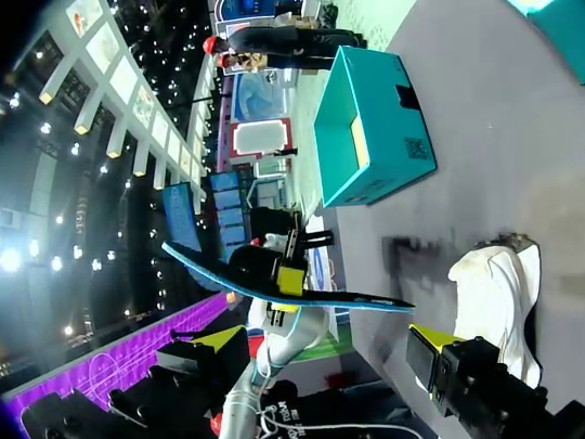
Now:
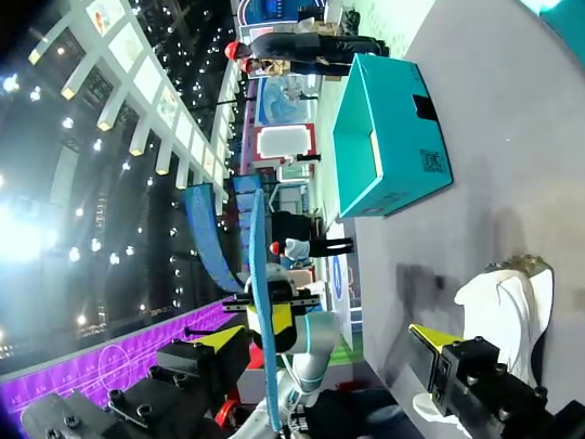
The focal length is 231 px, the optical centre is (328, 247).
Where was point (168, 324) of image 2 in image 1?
[154, 328]
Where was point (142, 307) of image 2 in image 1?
[127, 312]
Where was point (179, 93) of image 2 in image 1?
[155, 92]
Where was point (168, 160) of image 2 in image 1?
[145, 161]
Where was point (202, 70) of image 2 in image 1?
[177, 68]
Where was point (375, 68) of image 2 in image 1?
[359, 60]
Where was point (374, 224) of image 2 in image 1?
[357, 213]
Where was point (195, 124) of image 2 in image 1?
[171, 123]
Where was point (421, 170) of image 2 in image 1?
[406, 157]
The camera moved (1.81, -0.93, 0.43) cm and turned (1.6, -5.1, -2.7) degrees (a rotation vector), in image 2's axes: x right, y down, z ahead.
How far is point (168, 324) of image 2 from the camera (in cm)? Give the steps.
In image 1: (154, 328)
Lens distortion: too large to triangulate
Estimated depth: about 594.4 cm
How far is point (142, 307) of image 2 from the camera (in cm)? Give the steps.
In image 1: (127, 312)
Lens distortion: too large to triangulate
Estimated depth: about 495.9 cm
